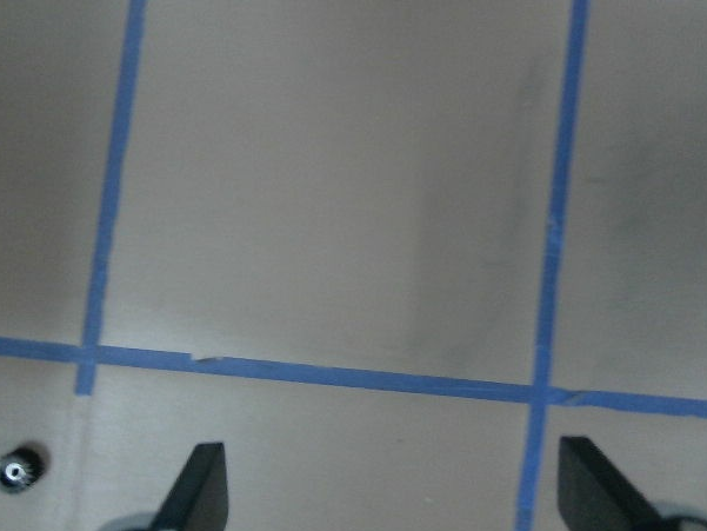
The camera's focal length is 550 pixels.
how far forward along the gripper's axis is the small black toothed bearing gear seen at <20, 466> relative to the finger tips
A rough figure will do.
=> The small black toothed bearing gear seen at <20, 466>: 12 cm.
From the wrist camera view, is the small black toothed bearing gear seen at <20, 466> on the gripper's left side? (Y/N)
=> Y.
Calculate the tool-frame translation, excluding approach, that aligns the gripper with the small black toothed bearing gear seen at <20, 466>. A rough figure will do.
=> The in-plane displacement from the gripper axis to the small black toothed bearing gear seen at <20, 466> amounts to 19 cm to the left and 7 cm down.
